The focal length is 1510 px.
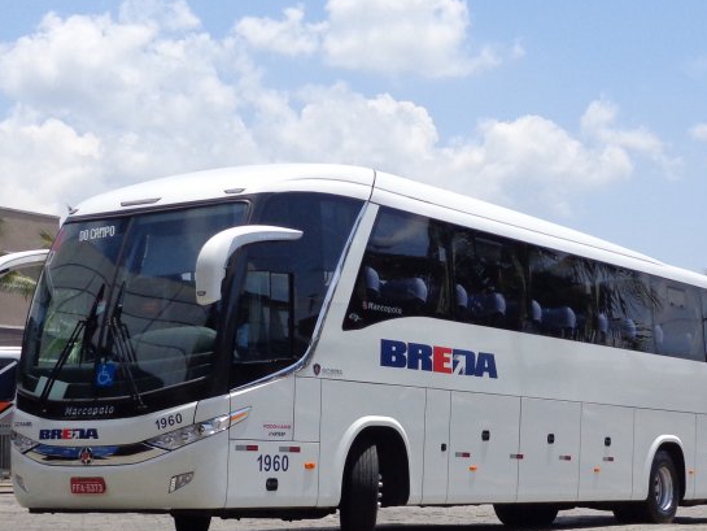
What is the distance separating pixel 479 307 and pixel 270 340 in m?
3.77

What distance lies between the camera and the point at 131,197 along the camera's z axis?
1486cm

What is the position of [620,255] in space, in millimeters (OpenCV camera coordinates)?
(3736, -145, 21082)

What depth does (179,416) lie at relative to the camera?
13.4 metres

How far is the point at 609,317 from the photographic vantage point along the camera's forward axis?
2014cm

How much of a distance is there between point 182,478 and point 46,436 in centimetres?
149

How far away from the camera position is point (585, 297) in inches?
771

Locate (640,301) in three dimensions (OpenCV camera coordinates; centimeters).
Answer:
(402, 51, 2114)

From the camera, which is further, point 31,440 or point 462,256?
point 462,256

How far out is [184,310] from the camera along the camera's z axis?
1366cm

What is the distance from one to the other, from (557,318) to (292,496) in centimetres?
583

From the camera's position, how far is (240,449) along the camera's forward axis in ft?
44.6

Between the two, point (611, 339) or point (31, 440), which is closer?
point (31, 440)

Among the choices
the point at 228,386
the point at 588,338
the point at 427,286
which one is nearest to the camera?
the point at 228,386

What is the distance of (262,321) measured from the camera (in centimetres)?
1390

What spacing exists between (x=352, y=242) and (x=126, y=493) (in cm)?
333

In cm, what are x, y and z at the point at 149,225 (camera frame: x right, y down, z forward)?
(-194, -38, 1440)

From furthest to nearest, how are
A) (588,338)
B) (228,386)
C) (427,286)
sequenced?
1. (588,338)
2. (427,286)
3. (228,386)

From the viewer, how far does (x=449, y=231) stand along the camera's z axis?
1668 centimetres

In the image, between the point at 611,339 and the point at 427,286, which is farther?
the point at 611,339

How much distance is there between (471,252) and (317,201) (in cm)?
298

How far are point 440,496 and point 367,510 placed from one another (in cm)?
152

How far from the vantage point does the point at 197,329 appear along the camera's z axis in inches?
534
